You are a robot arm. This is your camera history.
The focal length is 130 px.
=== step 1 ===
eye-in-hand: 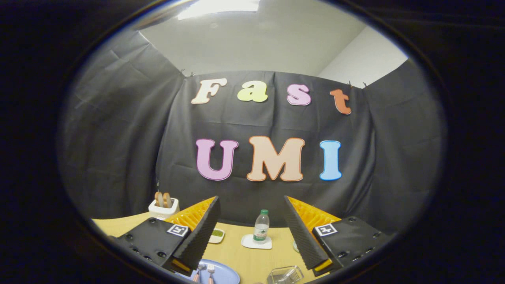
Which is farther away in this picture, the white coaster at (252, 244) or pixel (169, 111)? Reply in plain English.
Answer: Pixel (169, 111) is the more distant one.
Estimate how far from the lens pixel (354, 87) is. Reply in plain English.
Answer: About 809 mm from the camera.
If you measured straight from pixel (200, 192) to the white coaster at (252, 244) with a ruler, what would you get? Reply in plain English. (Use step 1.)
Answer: Straight line: 487 mm.
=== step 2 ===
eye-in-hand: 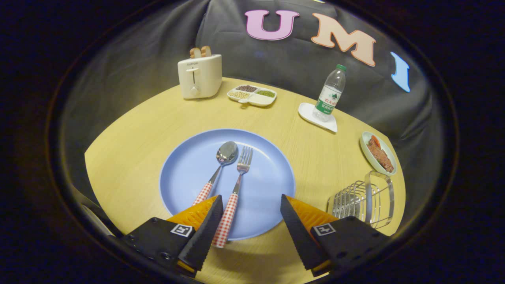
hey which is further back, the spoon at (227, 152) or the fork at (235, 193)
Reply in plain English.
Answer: Probably the spoon.
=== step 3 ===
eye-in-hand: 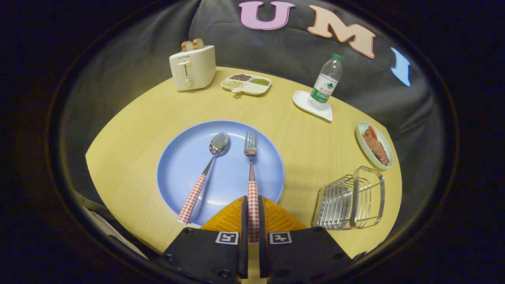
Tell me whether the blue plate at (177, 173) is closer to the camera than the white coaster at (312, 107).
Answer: yes
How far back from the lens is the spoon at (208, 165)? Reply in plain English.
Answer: Depth: 208 mm.
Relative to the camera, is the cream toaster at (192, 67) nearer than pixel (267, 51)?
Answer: yes
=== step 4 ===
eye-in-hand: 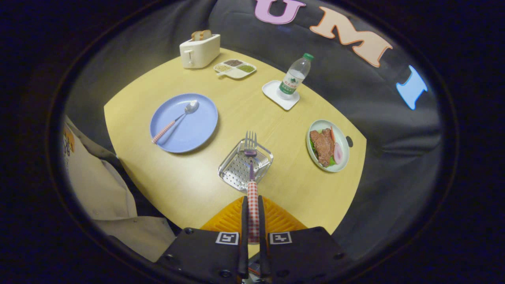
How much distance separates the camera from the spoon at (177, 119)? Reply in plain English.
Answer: Depth: 337 mm.
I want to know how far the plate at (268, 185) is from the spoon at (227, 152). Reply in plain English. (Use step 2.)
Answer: ~98 mm
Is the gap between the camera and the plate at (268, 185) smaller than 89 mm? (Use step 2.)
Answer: no
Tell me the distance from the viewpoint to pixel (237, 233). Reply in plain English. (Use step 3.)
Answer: It's about 66 mm away.
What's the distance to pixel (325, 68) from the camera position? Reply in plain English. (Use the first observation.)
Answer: Somewhere near 1658 mm.
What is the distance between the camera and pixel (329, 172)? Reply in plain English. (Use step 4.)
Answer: I'd estimate 386 mm.
